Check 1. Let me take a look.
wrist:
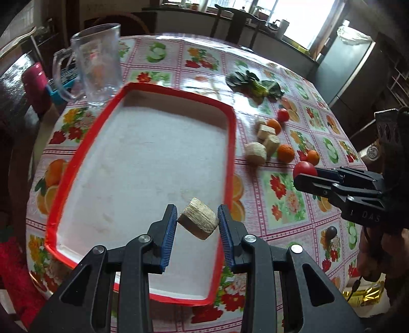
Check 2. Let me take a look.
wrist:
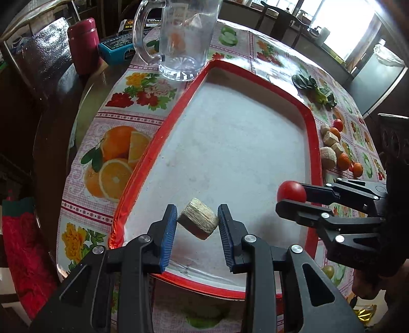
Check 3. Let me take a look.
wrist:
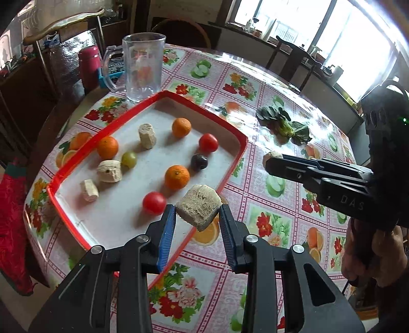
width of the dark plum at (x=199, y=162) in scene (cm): 3
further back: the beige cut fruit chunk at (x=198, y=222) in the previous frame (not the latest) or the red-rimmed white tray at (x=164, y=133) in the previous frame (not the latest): red-rimmed white tray
